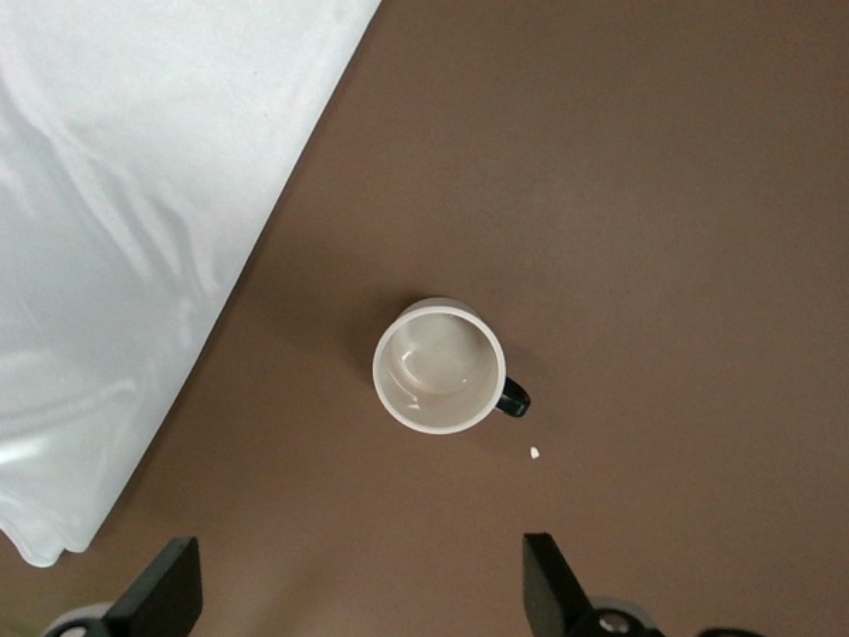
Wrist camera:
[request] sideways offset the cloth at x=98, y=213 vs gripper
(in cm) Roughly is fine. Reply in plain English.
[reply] Centering the tool tip on the cloth at x=98, y=213 calls for a sideways translation of 24 cm to the left.
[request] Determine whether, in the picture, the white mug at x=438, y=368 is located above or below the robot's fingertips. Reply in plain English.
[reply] The white mug at x=438, y=368 appears above the robot's fingertips in the picture.
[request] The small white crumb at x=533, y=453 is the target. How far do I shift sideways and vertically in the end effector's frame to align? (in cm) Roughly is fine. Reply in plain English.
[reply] To line the gripper up with the small white crumb at x=533, y=453 in its own frame, it should move 13 cm to the right and 7 cm down.
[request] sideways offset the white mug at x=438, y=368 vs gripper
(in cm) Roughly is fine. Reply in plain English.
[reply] Centering the tool tip on the white mug at x=438, y=368 calls for a sideways translation of 5 cm to the right.
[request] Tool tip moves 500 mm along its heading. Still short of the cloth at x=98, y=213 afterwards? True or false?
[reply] false
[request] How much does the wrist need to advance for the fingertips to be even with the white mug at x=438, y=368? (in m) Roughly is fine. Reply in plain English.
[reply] The fingertips would draw even with the white mug at x=438, y=368 after a forward move of 0.31 m.
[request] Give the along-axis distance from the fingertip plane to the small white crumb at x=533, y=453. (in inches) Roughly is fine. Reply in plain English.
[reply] Along the tool axis, the small white crumb at x=533, y=453 sits beyond the tool tip by 12 in.
